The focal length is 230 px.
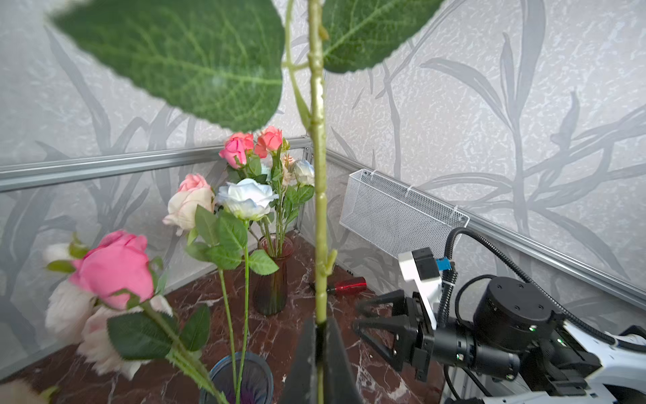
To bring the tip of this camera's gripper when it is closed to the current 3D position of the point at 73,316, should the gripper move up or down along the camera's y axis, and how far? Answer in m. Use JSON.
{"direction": "down", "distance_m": 0.054}

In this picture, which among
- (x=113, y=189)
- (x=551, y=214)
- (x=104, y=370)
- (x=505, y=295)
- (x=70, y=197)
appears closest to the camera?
(x=104, y=370)

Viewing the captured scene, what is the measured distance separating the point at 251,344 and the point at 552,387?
1.908 feet

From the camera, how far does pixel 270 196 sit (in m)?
0.336

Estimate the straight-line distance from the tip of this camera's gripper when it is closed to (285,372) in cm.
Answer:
58.2

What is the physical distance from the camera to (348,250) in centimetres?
95.8

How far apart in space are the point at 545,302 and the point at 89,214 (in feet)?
2.611

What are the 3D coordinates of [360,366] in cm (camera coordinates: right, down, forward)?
(10.2, 41.2, 60.2)

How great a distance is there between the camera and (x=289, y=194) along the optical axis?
0.592 meters

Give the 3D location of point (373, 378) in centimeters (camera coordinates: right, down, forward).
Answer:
(13.4, 42.8, 58.4)

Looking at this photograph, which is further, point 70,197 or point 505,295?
point 70,197

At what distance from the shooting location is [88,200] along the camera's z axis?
0.476m

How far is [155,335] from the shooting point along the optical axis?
8.89 inches

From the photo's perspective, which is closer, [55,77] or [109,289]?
[109,289]

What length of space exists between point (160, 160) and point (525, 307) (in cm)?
68.5

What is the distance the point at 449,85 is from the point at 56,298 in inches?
31.65

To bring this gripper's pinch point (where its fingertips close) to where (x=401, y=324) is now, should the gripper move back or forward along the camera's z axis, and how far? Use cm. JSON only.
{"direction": "forward", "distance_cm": 19.7}

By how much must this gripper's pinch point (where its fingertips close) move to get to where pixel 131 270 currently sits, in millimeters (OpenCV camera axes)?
(-159, 3, 95)

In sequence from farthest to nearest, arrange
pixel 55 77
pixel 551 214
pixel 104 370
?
pixel 551 214 → pixel 55 77 → pixel 104 370

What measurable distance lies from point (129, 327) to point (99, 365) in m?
0.043

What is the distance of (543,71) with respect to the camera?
0.489m

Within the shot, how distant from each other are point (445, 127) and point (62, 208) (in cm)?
90.4

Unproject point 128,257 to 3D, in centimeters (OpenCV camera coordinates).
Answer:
(-16.1, 4.4, 18.9)

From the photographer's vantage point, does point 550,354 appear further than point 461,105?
No

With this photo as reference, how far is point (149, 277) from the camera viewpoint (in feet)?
0.664

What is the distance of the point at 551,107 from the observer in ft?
1.623

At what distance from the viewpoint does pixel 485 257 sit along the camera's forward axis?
2.102 feet
